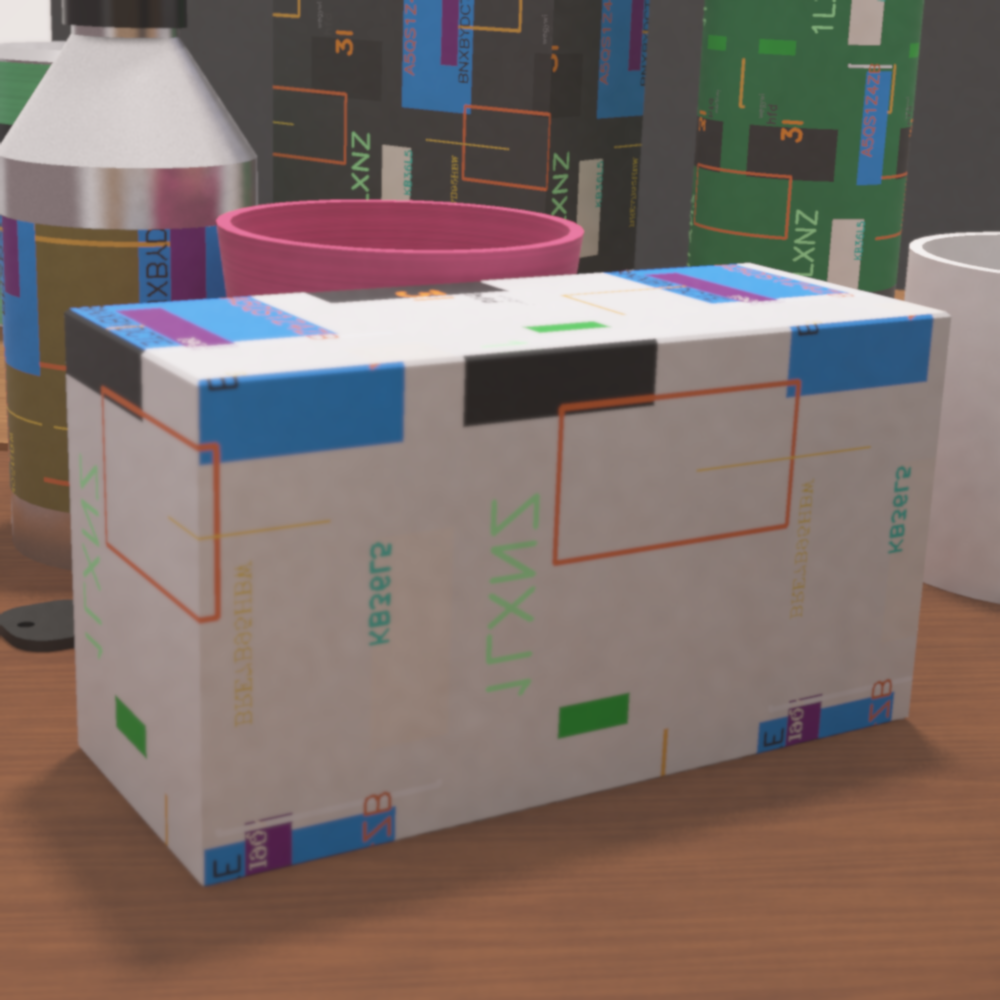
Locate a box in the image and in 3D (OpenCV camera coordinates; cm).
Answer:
(486, 544), at (-0.2, 0.8, 31.4)

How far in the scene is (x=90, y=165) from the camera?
16.70 inches

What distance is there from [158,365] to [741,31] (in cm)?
38.1

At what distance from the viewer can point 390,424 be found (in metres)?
0.297

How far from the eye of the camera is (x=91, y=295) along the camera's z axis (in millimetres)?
433

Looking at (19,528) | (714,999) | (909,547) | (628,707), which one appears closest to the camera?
(714,999)

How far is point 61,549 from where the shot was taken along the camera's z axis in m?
0.454

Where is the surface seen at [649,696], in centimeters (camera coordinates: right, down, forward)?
(2.8, 3.7, 34.2)

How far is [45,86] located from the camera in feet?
1.438

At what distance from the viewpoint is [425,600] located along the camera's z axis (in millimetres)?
310

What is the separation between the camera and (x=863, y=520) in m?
0.360

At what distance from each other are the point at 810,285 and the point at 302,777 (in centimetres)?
15.4

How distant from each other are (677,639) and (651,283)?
7.9cm

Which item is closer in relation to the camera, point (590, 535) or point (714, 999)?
point (714, 999)

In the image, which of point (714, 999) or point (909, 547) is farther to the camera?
point (909, 547)

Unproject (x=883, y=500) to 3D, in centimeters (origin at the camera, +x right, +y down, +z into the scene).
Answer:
(7.6, 0.0, 36.1)

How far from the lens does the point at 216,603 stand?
0.289 meters

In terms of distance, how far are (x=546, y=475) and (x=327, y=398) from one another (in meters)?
0.046
